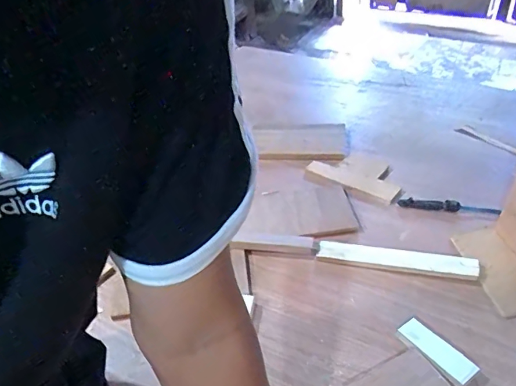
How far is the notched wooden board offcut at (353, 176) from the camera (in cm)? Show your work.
Edges: (312, 161), (399, 195)
Actual size across the view ≈ 19.8 cm
Apparent size = sqrt((399 - 312)^2 + (195 - 161)^2) = 93 px
Focal length ≈ 440 px
Distance = focal length * actual size / apparent size = 440 * 19.8 / 93 = 93.7 cm
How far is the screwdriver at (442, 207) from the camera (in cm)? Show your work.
Edges: (396, 202), (500, 209)
Actual size across the view ≈ 19.7 cm
Apparent size = sqrt((500 - 396)^2 + (209 - 202)^2) = 104 px
Distance = focal length * actual size / apparent size = 440 * 19.7 / 104 = 83.3 cm
